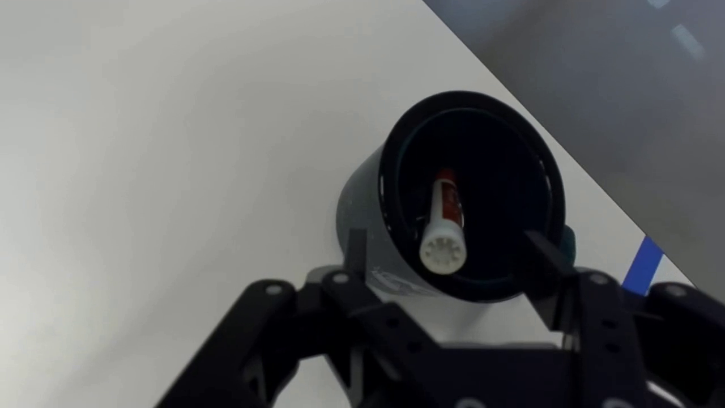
The cup at x=367, y=210 sits 0.196m from the camera.
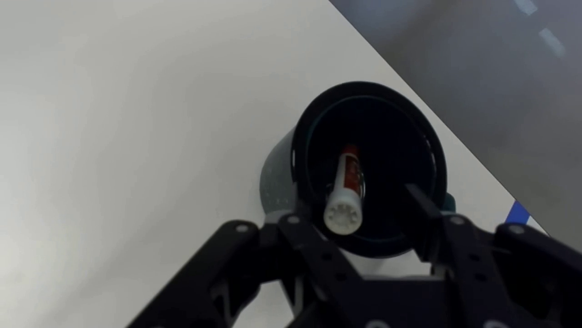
The surface at x=162, y=233 sits 0.229m from the camera.
